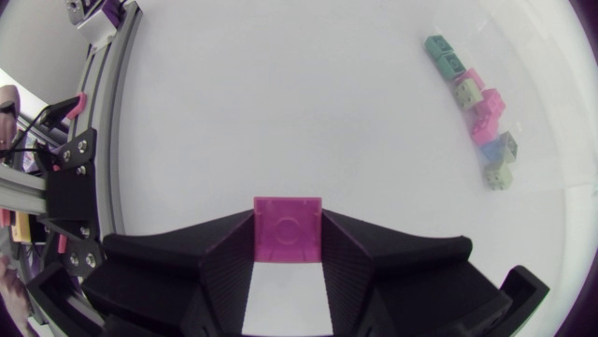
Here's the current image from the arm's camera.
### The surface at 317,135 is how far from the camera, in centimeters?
Looks like 19.8 centimeters.

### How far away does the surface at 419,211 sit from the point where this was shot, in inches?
The surface at 419,211 sits about 7.0 inches away.

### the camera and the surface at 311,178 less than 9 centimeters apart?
no

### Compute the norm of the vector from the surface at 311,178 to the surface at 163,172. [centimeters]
Approximately 14.8 centimeters.

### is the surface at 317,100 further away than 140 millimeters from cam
yes

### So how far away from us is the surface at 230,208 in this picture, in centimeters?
18.0 centimeters or so.

